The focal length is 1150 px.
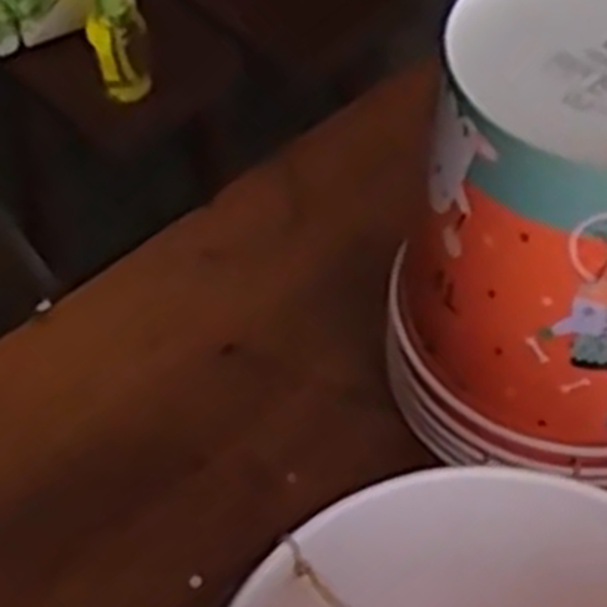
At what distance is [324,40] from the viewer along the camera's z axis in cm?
100.8

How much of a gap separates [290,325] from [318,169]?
0.331 feet

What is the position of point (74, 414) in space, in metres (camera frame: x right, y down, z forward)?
(-0.102, 0.050, 0.515)

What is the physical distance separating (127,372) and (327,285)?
0.108 m

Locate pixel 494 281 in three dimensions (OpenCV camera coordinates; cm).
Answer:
(6.9, -0.8, 41.5)

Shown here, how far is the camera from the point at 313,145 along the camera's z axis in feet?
2.050

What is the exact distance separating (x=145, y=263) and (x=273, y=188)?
0.085 metres

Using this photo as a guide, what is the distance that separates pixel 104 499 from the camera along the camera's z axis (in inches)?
19.65

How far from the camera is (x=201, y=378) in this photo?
53.5 cm

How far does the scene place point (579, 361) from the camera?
1.382 ft

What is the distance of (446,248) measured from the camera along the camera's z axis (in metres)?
0.430

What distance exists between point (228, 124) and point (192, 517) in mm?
590

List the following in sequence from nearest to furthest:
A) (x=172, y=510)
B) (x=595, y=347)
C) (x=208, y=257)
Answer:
1. (x=595, y=347)
2. (x=172, y=510)
3. (x=208, y=257)

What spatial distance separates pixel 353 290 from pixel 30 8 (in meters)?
0.523

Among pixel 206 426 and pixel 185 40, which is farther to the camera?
pixel 185 40

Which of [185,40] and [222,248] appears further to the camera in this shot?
[185,40]

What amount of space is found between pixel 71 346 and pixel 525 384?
21.6 centimetres

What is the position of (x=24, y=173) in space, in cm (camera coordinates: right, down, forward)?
(-24.9, -11.5, 105.4)

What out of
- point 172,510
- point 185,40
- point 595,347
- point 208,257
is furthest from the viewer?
point 185,40

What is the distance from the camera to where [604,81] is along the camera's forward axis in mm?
407

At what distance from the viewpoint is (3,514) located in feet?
1.625

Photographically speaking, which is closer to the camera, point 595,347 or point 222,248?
point 595,347

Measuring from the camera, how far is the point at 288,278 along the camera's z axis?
1.882 feet
